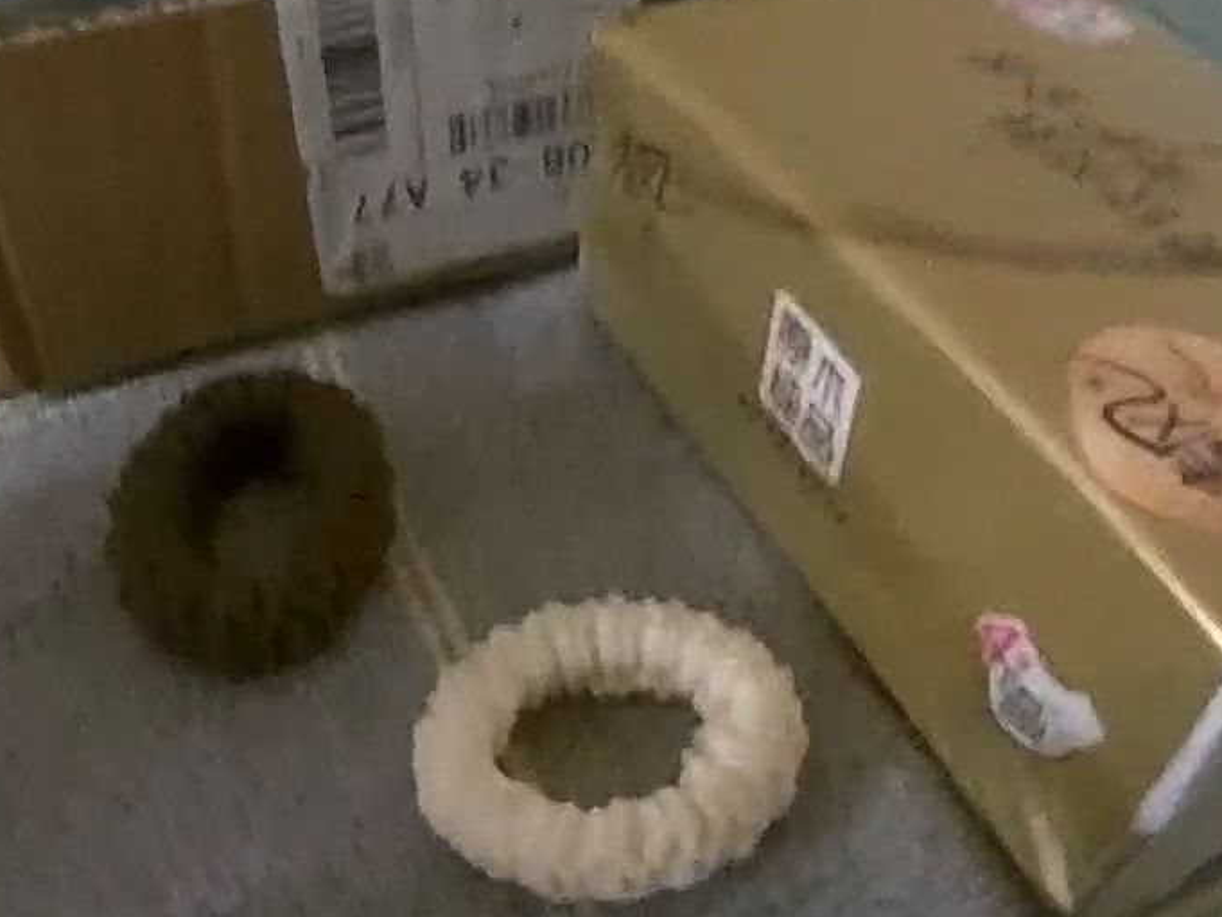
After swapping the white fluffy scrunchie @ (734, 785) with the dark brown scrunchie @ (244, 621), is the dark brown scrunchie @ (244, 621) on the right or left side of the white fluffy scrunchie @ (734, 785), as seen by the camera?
Right.
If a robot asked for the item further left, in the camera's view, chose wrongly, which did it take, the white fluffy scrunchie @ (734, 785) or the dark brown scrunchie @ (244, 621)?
The white fluffy scrunchie.
